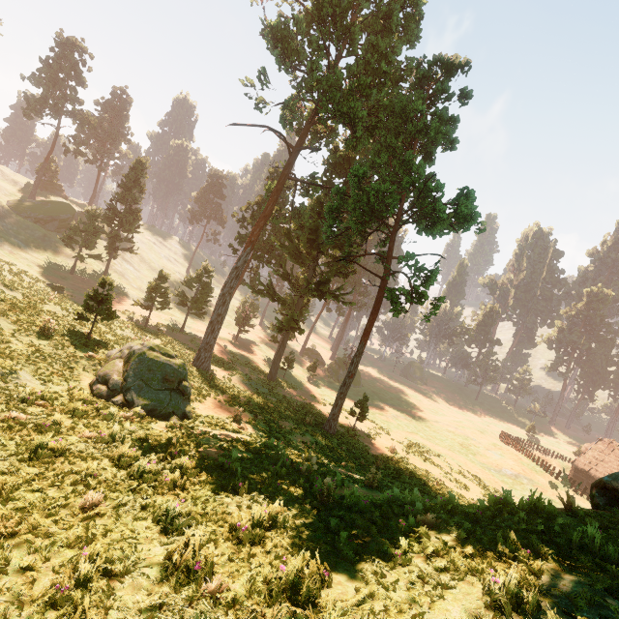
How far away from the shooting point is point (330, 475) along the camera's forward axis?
1157 cm

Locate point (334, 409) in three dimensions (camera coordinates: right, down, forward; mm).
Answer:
(1944, 7889, 24391)

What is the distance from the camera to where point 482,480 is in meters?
30.9

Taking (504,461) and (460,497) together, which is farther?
(504,461)

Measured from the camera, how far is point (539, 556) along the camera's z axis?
483cm

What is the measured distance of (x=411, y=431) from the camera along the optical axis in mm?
38969

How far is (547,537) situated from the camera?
5.45m

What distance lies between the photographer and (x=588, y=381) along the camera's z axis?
7712cm

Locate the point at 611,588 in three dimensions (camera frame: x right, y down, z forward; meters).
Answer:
(3.94, 3.64, 4.04)

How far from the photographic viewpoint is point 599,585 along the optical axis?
405 centimetres

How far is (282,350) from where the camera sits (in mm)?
35375

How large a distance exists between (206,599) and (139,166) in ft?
153

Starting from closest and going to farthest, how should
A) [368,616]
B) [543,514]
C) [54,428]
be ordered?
[368,616] < [543,514] < [54,428]

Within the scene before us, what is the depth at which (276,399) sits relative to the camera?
2739 cm

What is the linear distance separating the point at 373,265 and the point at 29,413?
197ft

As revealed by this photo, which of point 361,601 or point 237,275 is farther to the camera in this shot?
point 237,275

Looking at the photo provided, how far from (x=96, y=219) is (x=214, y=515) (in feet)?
138

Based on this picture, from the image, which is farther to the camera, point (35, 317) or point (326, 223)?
point (326, 223)

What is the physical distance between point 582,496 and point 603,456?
567 inches

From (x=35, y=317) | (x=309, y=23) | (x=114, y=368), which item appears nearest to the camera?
(x=114, y=368)

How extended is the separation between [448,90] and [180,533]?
28.8 meters

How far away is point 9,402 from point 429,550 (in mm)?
10942

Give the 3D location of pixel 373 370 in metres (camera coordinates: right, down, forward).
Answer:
(15.72, 15.01, 75.62)
